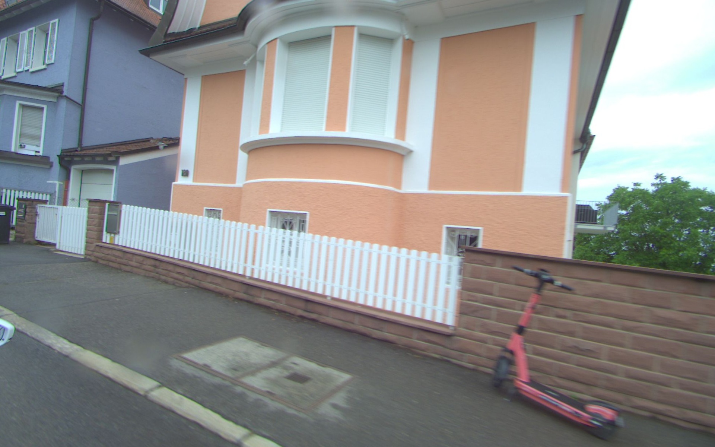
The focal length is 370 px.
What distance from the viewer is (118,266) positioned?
7333 mm

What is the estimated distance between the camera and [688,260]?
774 inches

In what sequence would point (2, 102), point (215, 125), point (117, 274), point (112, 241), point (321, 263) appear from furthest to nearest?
1. point (2, 102)
2. point (215, 125)
3. point (112, 241)
4. point (117, 274)
5. point (321, 263)

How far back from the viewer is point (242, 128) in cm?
869

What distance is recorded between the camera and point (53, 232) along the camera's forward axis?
8915 mm

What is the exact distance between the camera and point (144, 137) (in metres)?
14.7

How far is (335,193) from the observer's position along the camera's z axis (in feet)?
21.1

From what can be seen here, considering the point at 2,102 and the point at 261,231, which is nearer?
the point at 261,231

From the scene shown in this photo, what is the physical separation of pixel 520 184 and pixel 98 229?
8.33 meters

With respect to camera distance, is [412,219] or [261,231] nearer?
[261,231]

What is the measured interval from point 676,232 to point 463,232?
802 inches

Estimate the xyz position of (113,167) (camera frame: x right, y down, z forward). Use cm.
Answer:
(-766, -198, 1143)

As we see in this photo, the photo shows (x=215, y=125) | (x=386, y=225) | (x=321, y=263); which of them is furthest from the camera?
(x=215, y=125)

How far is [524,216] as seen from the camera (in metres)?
5.82

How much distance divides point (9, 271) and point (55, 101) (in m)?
9.19

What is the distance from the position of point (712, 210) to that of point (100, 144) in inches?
1205

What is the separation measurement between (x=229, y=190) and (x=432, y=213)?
4.93 metres

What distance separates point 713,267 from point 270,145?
2502 cm

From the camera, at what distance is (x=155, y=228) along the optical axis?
7.01 meters

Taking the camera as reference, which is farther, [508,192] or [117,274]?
[117,274]

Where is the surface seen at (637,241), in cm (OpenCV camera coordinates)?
(1678, 49, 2215)

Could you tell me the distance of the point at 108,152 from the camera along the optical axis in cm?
1201

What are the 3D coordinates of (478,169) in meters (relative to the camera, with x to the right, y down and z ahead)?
(2.02, -1.04, 6.21)
